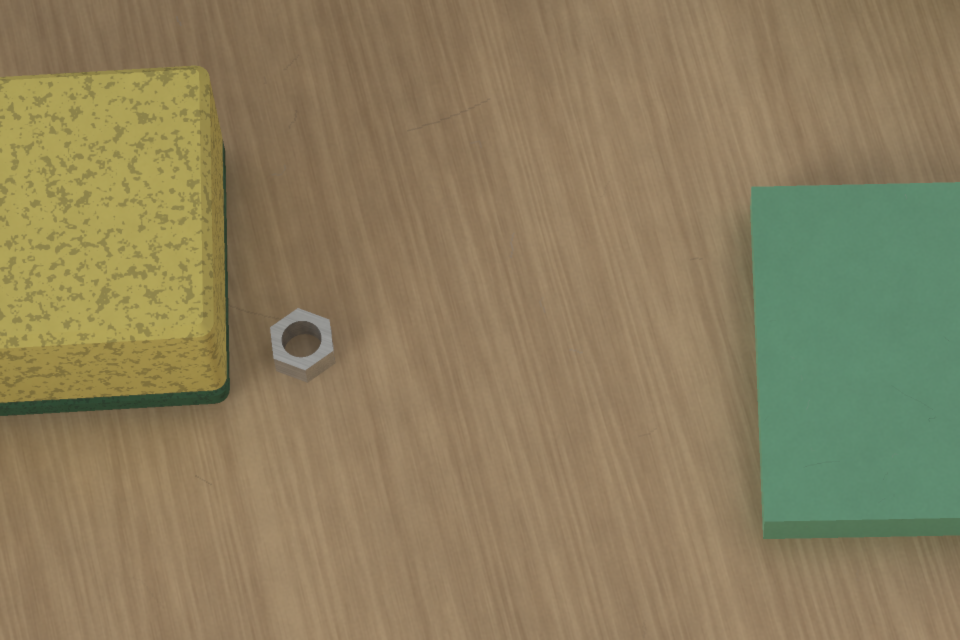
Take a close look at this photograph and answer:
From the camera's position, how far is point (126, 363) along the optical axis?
791 millimetres

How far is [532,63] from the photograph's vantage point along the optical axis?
2.774 ft

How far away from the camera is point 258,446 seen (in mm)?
809

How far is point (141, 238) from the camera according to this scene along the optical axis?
2.590ft

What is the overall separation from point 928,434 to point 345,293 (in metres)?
0.130

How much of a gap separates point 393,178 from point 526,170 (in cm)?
2.9

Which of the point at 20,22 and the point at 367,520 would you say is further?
the point at 20,22

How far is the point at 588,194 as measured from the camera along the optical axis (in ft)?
2.726

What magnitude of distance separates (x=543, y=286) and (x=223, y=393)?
0.073 m

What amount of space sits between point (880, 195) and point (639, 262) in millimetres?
54

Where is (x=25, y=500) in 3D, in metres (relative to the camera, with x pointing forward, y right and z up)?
(0.805, -0.096, -0.038)

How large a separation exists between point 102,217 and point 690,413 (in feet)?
0.430

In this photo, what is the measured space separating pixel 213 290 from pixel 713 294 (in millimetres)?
111

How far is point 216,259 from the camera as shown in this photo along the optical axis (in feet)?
2.619

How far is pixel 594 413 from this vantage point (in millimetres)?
809

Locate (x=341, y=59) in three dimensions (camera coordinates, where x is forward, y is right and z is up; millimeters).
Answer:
(848, -31, 58)

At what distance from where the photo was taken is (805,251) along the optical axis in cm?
81.2

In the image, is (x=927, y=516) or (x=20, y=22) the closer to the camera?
(x=927, y=516)

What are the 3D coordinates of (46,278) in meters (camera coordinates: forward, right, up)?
(0.786, -0.090, 0.009)

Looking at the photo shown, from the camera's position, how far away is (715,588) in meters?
0.791
